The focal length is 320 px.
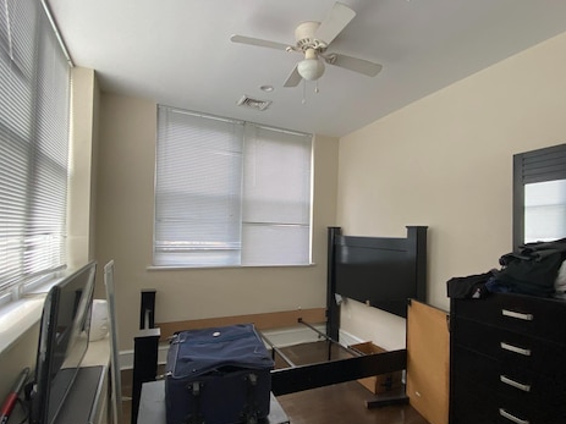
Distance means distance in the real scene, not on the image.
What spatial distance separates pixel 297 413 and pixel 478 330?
1.49 metres

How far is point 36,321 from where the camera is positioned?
4.56 ft

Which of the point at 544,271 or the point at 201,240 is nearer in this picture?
the point at 544,271

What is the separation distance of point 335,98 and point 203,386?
2.69 meters

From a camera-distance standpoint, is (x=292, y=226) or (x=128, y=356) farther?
(x=292, y=226)

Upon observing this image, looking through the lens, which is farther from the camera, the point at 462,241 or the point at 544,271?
the point at 462,241

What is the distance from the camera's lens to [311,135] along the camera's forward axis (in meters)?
4.16

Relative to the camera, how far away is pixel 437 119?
2.77 metres

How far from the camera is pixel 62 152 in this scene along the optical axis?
2.56 meters

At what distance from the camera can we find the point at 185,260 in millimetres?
3552

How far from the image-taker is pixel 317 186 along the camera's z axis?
13.6ft

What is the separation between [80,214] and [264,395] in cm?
229

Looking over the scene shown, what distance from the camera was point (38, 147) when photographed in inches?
80.7

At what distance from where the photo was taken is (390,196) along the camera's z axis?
10.8ft

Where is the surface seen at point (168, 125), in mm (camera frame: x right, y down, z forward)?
(-1184, -898, 3553)

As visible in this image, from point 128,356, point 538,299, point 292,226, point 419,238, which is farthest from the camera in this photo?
point 292,226

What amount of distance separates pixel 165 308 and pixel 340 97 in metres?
2.77

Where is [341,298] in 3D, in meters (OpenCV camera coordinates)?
(0.77, 1.12, 3.89)

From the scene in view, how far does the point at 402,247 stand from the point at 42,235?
276 centimetres

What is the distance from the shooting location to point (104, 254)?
3.27m

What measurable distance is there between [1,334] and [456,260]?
2756mm

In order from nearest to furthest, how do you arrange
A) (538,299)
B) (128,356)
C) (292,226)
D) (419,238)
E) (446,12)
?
1. (538,299)
2. (446,12)
3. (419,238)
4. (128,356)
5. (292,226)

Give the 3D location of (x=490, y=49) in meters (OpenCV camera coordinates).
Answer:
(1.42, -1.09, 2.09)
